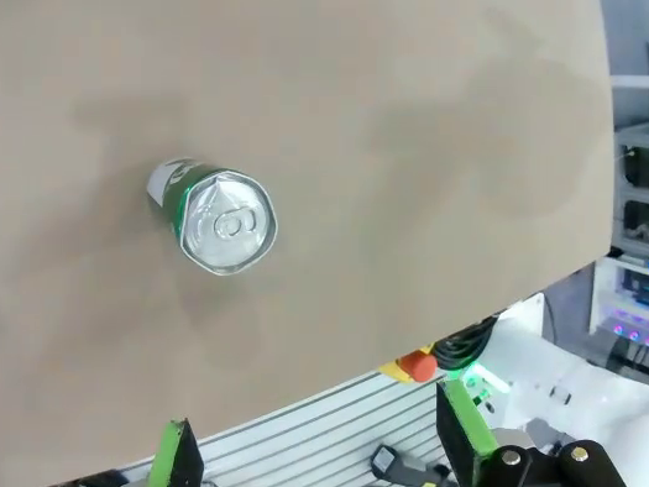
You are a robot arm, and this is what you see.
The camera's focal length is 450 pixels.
**Question:** Looking at this photo, what's the depth of the point at (479, 444)? Round it.
**Answer:** ~10cm

**Question:** Looking at this photo, what's the depth of the point at (148, 247)? Round it.
**Answer:** ~32cm

**Question:** Looking at this photo, what's the depth of the point at (593, 150)? Round it.
**Answer:** ~66cm

